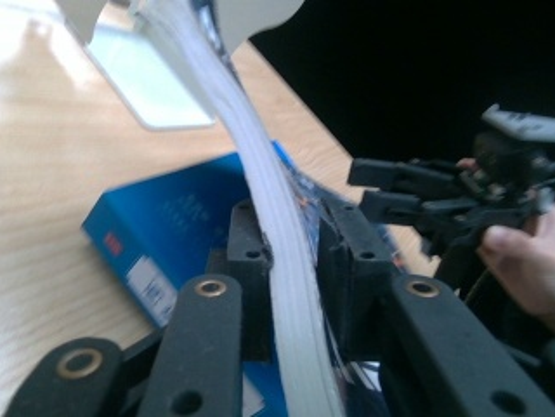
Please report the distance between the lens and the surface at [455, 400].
around 48 millimetres
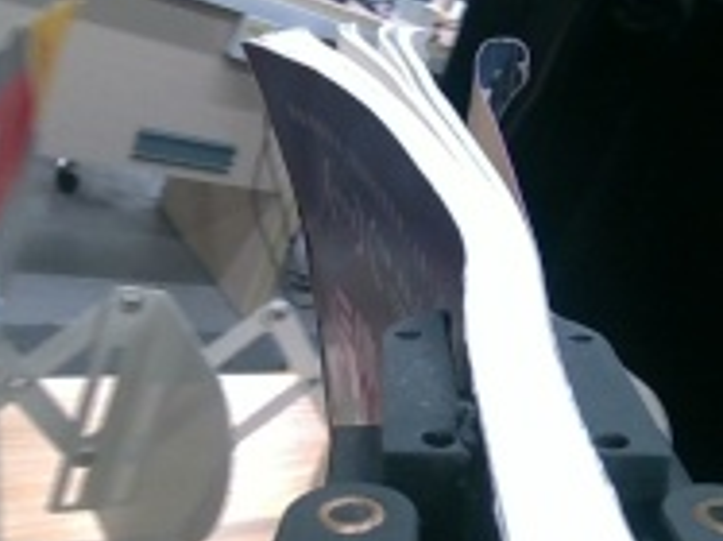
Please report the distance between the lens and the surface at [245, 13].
around 1660 millimetres
